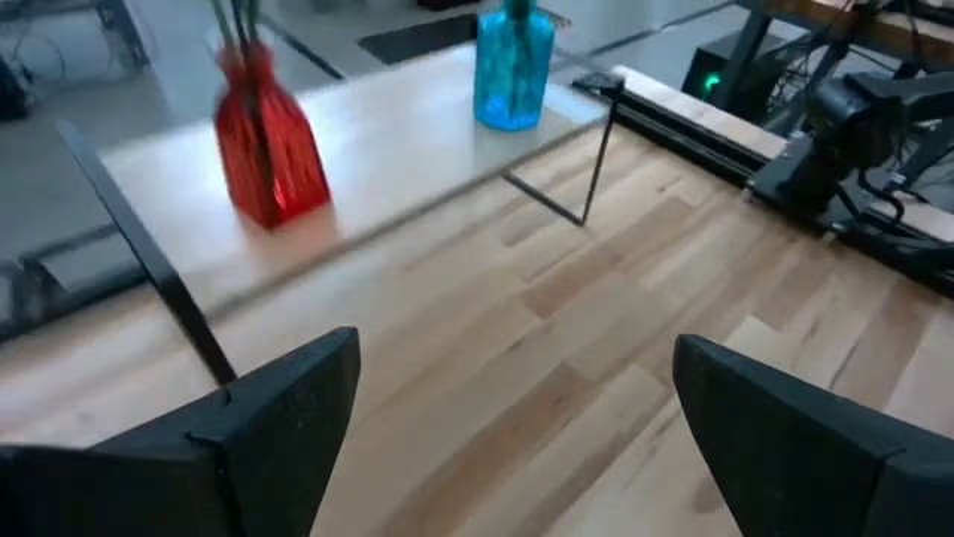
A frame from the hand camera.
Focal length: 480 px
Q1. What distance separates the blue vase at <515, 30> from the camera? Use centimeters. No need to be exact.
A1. Roughly 38 cm.

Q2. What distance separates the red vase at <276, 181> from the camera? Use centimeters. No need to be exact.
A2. Roughly 31 cm.

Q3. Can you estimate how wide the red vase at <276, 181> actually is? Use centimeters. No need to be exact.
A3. Roughly 6 cm.

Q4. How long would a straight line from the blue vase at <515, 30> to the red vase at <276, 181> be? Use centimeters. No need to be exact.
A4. Roughly 22 cm.

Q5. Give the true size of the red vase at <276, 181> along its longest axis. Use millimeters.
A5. Roughly 103 mm.

